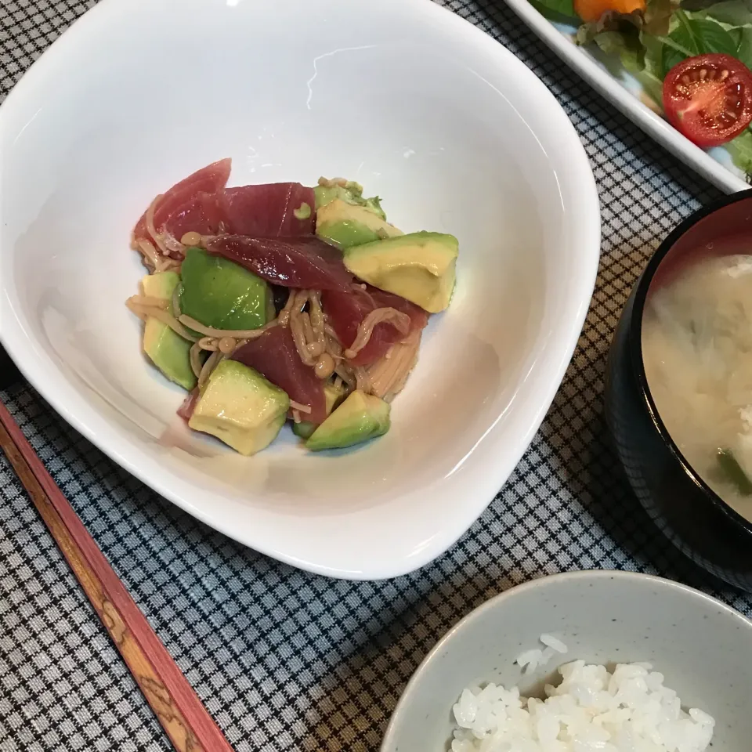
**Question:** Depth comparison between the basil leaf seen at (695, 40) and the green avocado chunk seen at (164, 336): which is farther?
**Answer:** The basil leaf

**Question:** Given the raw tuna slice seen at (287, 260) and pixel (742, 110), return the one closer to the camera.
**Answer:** The raw tuna slice seen at (287, 260)

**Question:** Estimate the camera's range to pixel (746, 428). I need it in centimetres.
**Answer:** 34.7 cm

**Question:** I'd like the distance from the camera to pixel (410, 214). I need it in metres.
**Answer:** 0.399 m

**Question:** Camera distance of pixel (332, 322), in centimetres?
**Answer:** 35.8 cm

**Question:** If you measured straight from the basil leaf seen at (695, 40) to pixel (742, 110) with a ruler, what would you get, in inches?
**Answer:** 1.5 in

